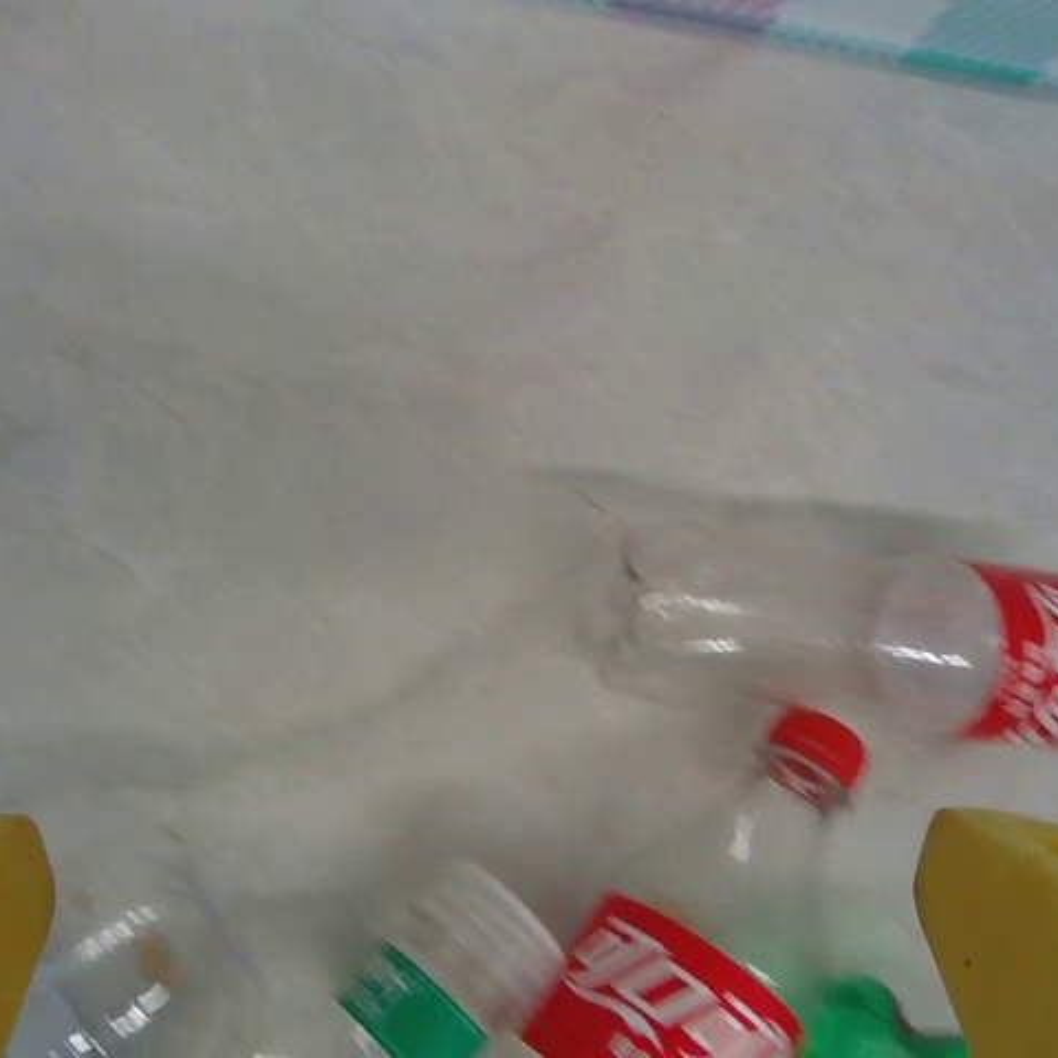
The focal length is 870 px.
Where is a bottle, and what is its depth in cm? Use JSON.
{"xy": [695, 959], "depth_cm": 21.3}
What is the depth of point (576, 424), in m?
0.329
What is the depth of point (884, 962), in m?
0.285
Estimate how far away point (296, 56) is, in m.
0.361
